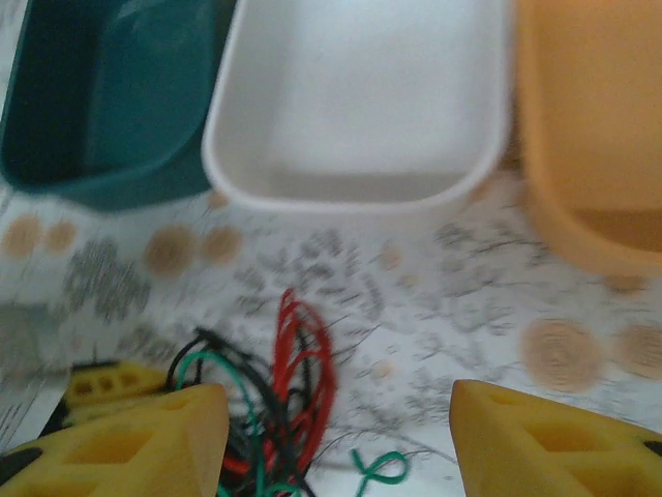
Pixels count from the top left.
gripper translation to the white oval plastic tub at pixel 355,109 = Right: 1.6 centimeters; up: 4.0 centimeters; forward: 23.4 centimeters
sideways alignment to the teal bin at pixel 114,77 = Left: 19.7 centimeters
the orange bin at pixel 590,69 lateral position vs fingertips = Right: 16.2 centimeters
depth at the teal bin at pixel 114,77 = 36.1 centimeters
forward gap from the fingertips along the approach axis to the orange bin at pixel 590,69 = 20.6 centimeters
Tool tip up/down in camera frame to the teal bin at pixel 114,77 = Up
